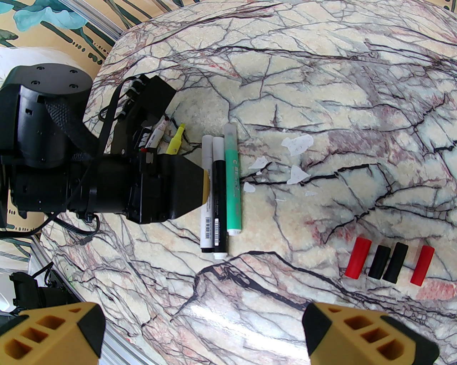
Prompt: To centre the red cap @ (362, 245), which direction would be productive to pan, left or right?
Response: right

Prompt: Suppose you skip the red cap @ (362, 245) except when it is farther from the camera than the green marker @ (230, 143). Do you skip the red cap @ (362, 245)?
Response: yes

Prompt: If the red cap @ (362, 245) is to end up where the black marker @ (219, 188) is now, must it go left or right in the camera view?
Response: left

